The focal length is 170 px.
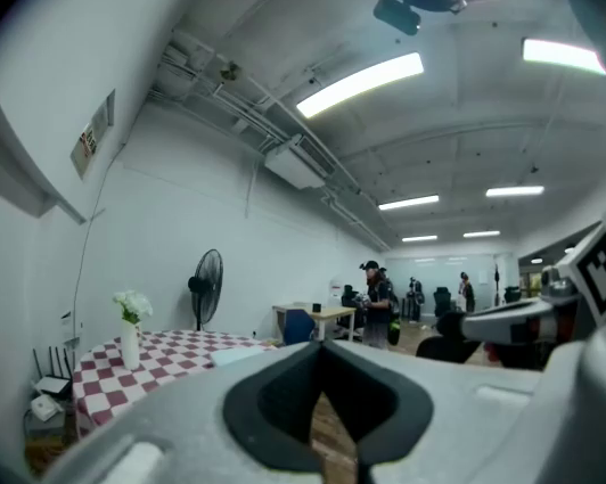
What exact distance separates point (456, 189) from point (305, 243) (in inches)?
153.46

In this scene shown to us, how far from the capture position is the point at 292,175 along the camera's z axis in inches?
104.64

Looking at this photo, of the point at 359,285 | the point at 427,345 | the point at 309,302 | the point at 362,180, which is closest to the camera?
the point at 427,345

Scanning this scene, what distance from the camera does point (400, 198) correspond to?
414.3 cm

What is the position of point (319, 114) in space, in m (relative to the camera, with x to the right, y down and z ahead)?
(0.201, -1.768, 2.100)

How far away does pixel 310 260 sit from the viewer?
329.9 centimetres

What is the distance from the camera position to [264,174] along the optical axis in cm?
264.8

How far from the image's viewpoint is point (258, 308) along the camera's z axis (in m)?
2.311

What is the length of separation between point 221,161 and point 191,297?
174.2cm

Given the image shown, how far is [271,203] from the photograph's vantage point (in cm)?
271.3

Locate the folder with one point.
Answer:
(243, 354)

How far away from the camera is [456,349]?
20.59 inches

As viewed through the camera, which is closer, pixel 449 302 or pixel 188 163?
pixel 188 163

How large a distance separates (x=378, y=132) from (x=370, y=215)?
10.666 ft

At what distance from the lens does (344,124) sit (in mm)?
2198

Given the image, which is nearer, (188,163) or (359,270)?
(188,163)

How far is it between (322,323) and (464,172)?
161.22 inches

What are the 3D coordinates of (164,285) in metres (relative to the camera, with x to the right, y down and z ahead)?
(-1.441, 0.420, 1.501)
